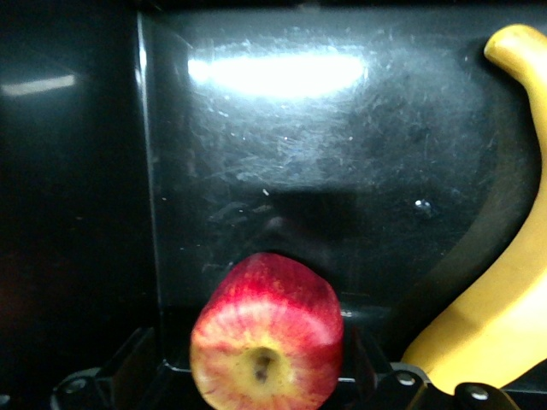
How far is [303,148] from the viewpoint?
0.571 feet

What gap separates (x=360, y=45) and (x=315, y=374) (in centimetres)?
15.1

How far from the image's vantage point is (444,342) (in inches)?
6.52

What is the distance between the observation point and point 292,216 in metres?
0.18

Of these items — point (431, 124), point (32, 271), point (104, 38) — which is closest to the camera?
point (32, 271)

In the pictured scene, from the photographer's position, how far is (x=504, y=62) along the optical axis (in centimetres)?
15.0

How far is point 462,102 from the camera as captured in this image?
0.535ft

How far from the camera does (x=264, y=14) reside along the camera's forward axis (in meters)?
0.16

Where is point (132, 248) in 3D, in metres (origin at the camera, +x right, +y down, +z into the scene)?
(-0.074, 0.021, 0.169)

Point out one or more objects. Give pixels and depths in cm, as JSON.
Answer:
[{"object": "banana", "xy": [496, 291], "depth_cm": 16.1}, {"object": "small red apple", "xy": [267, 337], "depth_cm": 12.8}, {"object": "glossy box floor", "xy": [282, 171], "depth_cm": 17.8}]

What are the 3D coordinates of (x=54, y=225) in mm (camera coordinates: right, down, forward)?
(-81, 6, 120)

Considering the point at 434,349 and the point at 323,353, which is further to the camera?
the point at 434,349

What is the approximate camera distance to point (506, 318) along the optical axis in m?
0.15

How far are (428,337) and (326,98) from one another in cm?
13.8

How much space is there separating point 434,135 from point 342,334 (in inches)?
4.27

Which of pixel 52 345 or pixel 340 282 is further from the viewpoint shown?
pixel 340 282

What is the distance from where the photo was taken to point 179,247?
19.1 cm

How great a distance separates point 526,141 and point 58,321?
22.5cm
